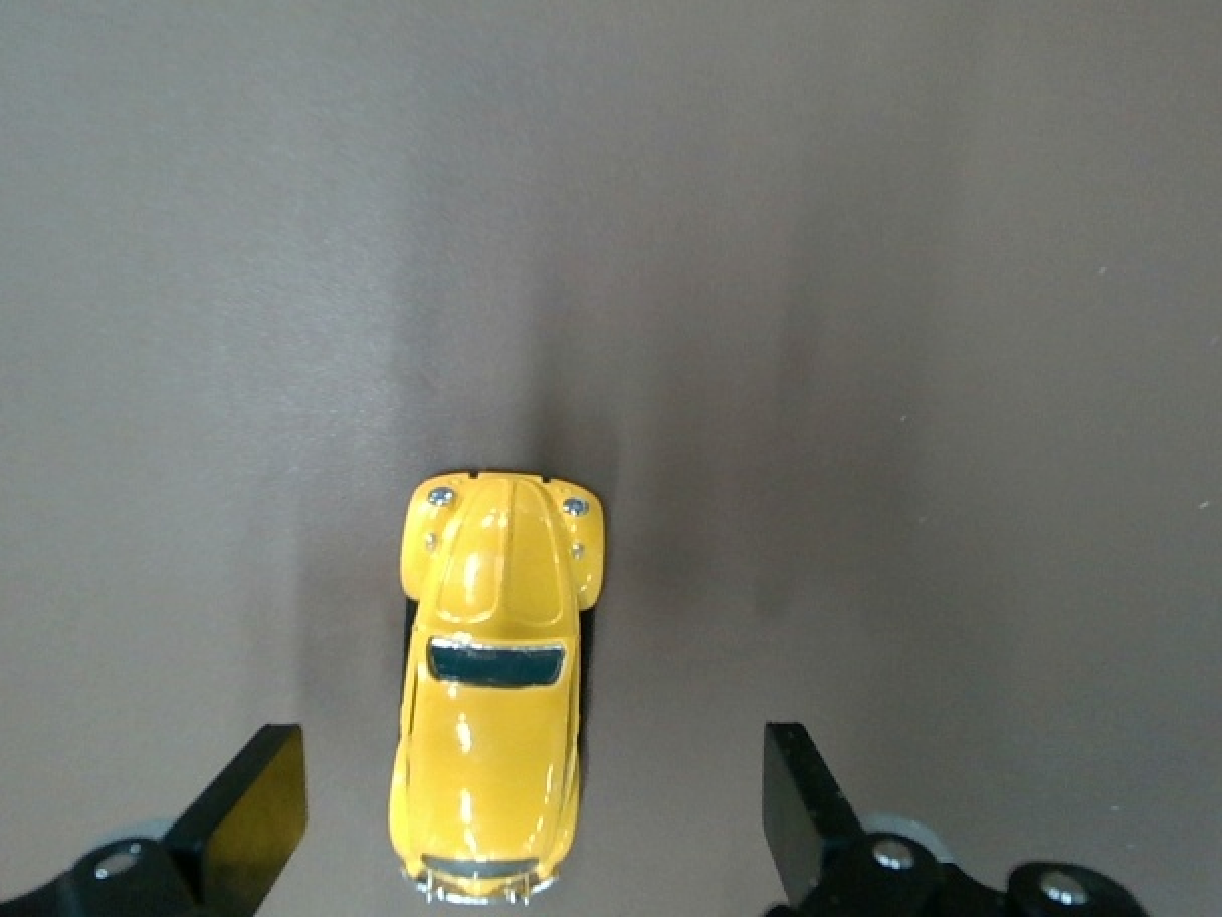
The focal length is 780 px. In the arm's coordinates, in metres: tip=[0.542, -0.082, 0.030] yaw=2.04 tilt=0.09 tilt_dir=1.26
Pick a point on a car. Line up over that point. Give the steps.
Car: at (501, 545)
Spot straight below the gripper: (536, 736)
Error right in the picture ≈ -0.006 m
Error up in the picture ≈ 0.040 m
Picture right, in the arm's axes = (cos(yaw), sin(yaw)) = (cos(2.04), sin(2.04)) = (-0.452, 0.892)
Picture up, in the arm's axes = (-sin(yaw), cos(yaw)) = (-0.892, -0.452)
Move = error right × picture right + error up × picture up = -0.006 × (-0.452, 0.892) + 0.040 × (-0.892, -0.452) = (-0.033, -0.023) m
Target = tip + move = (0.542, -0.082) + (-0.033, -0.023) = (0.509, -0.105) m
Distance to move = √((-0.033)² + (-0.023)²) = 0.040 m
Lined up to begin with (within 0.02 m)? 0.040 ≥ 0.02, so no
